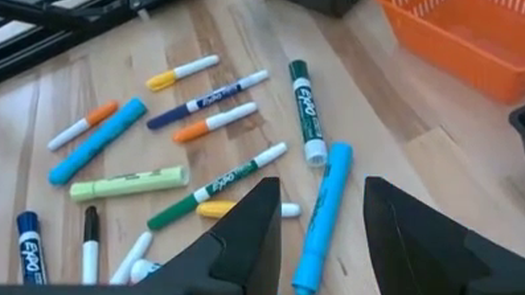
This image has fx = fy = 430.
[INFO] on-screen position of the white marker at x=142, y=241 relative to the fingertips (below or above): below
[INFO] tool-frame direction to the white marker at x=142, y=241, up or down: down
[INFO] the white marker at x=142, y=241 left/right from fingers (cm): 12.7 to the left
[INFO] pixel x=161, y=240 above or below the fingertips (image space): below
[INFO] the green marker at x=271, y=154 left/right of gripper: left
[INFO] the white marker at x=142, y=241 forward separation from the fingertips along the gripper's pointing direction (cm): 20.3
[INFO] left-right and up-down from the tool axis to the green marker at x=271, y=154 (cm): 1.9 to the left / 10.6 down
